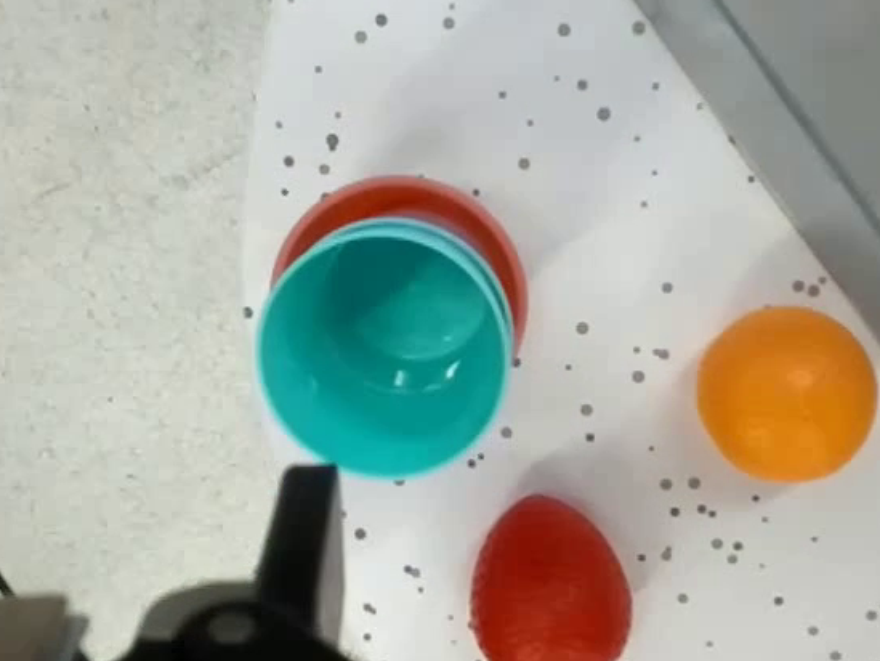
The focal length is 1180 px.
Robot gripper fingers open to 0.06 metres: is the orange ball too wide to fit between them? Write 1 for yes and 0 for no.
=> 0
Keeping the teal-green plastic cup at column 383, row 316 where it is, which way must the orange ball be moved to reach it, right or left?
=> Left.
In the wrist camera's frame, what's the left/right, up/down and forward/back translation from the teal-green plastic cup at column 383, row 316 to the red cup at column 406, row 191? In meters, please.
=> Right 0.006 metres, up 0.028 metres, back 0.018 metres.
